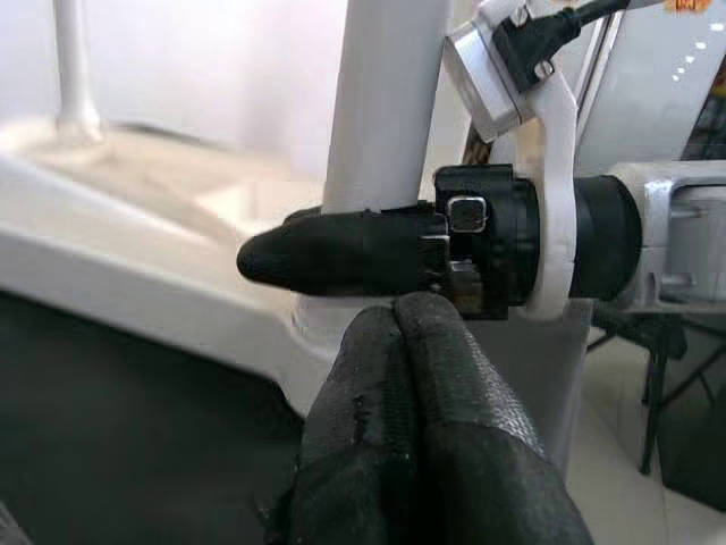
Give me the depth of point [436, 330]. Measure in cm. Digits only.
7.5
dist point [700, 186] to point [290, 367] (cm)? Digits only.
19.4
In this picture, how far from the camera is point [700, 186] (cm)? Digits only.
16.4
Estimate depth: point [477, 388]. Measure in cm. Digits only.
6.3
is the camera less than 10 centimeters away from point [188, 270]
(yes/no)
no
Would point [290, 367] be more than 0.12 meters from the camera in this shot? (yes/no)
yes
